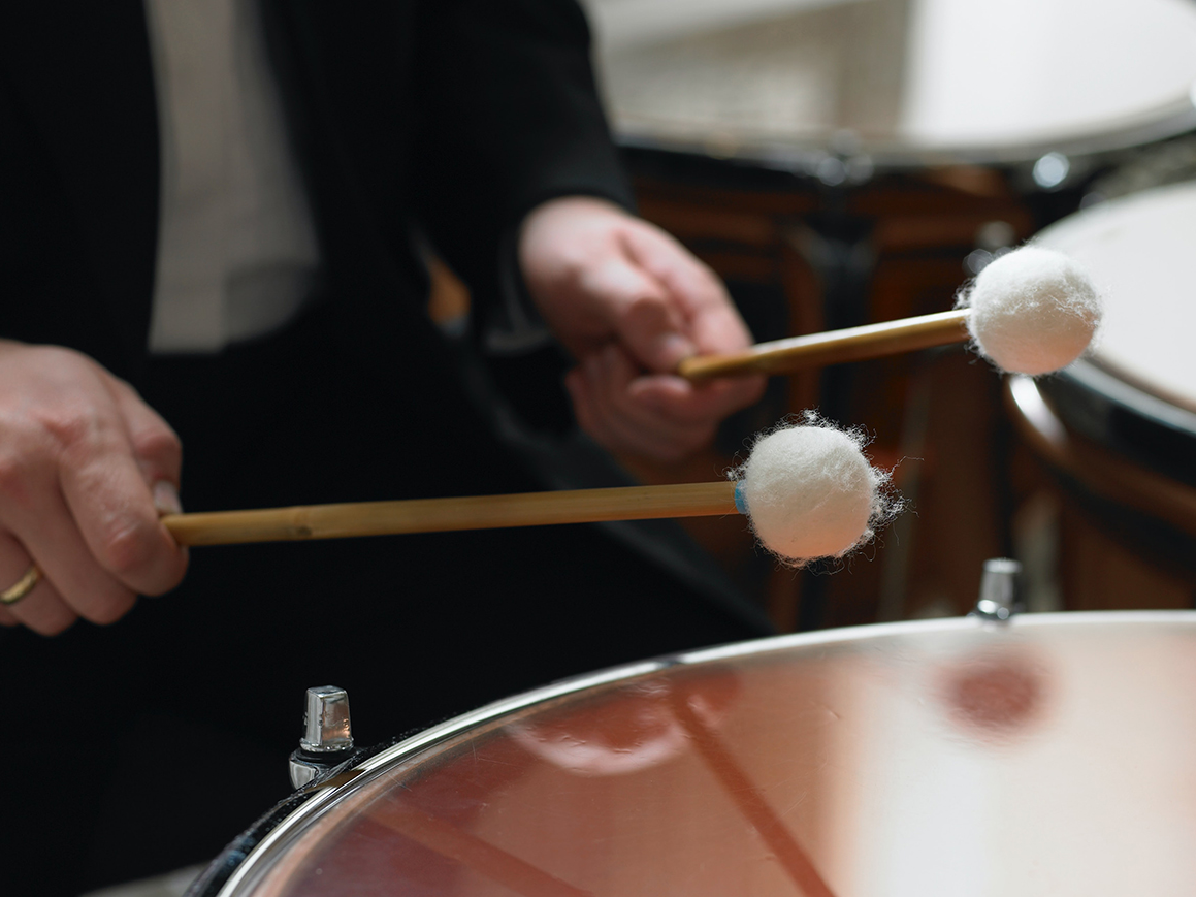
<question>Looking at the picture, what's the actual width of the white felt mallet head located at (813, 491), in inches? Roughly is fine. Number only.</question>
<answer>2</answer>
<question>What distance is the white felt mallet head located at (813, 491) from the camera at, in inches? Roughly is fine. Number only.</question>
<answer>29</answer>
